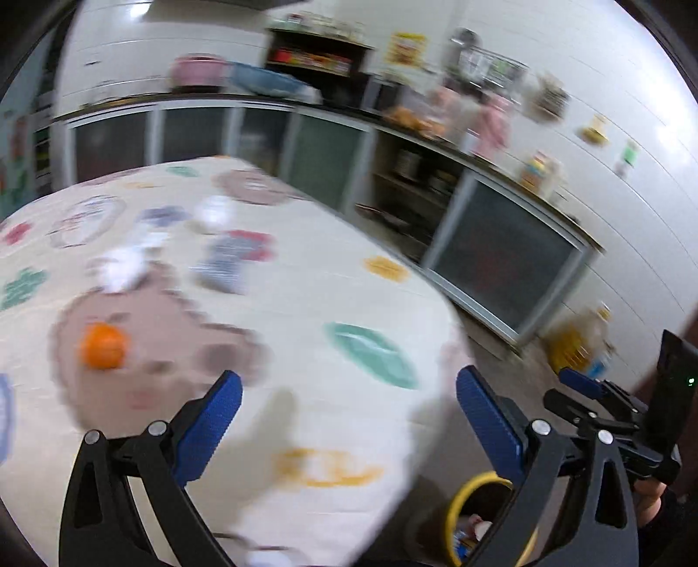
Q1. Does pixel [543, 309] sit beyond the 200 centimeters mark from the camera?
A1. No

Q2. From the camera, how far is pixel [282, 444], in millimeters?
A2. 166 millimeters

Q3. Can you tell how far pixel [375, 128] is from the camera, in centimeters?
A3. 110.6 centimeters

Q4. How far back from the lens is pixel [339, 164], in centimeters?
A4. 132.1 centimeters

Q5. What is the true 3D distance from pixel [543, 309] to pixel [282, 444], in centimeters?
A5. 115.5 centimeters

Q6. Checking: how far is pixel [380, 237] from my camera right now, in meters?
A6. 1.421 meters

